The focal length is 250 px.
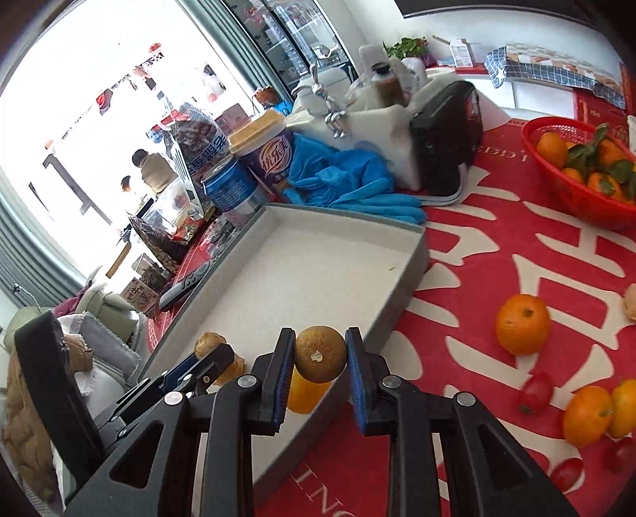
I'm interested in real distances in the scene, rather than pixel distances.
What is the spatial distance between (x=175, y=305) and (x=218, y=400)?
1.128 ft

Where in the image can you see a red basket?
[582,197]

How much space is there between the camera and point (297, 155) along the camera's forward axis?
10.65 inches

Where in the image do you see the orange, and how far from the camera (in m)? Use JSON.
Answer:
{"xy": [304, 394], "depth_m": 0.134}

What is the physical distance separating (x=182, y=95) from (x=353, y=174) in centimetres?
381.3

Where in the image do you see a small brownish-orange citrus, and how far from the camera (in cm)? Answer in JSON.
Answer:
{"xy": [320, 353], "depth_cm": 10.0}

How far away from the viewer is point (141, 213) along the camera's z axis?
50.3 cm

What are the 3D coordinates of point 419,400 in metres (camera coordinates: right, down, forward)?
(0.031, 0.040, 0.065)

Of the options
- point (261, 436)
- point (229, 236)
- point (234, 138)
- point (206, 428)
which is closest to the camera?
point (206, 428)

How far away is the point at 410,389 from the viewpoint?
71 millimetres

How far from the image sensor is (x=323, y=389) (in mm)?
135

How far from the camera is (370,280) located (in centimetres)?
19.7

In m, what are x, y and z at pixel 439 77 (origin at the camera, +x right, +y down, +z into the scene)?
(0.145, -0.238, 0.202)

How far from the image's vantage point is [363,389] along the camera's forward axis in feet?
0.24

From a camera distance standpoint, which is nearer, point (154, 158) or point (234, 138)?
point (234, 138)

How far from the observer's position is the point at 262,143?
0.25 metres

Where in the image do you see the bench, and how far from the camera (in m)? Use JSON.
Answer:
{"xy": [457, 278], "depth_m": 0.164}

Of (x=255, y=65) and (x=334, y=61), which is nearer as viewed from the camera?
(x=334, y=61)

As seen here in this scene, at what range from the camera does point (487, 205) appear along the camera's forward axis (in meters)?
0.19

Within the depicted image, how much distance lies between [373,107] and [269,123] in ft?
0.40

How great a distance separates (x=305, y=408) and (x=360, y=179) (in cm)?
21.8
